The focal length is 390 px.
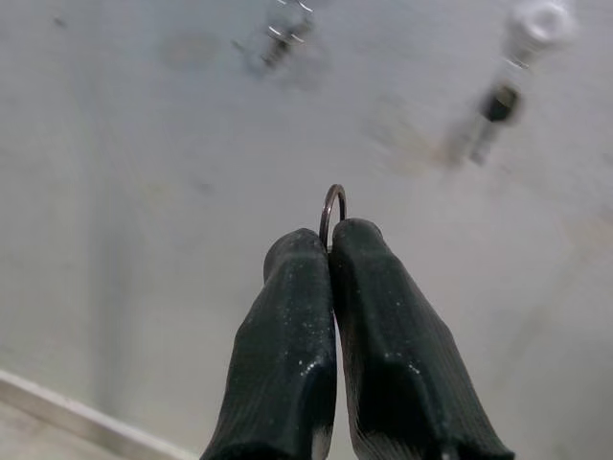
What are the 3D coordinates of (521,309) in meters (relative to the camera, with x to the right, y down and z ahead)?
(0.251, 0.099, 0.450)

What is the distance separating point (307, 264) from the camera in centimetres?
7.5

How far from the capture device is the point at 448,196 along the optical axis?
1.377 feet

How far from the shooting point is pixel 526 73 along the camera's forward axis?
0.351m

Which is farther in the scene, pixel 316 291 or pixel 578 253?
pixel 578 253

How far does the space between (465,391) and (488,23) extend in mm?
375

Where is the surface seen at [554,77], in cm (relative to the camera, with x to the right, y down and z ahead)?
(22.2, -13.1, 34.7)

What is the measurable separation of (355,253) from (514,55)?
35.9 cm

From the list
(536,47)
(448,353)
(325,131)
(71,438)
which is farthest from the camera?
(71,438)

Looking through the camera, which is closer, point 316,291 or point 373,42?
point 316,291

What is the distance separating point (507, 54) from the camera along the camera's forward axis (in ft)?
1.146

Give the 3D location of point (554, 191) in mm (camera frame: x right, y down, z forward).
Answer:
(250, -33, 390)

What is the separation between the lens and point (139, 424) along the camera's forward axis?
2.649ft

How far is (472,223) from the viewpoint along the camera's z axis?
16.74 inches

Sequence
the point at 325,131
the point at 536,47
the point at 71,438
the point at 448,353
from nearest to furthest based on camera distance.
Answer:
the point at 448,353
the point at 536,47
the point at 325,131
the point at 71,438

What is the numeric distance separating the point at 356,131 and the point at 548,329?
32.0 cm

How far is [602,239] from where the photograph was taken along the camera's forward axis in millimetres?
397

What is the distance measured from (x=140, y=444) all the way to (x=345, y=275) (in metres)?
0.940

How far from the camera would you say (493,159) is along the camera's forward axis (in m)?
0.391

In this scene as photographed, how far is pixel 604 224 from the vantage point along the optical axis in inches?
15.38

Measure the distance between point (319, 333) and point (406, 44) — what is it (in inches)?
14.81

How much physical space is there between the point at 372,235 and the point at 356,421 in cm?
3.8

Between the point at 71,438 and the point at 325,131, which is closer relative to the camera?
the point at 325,131
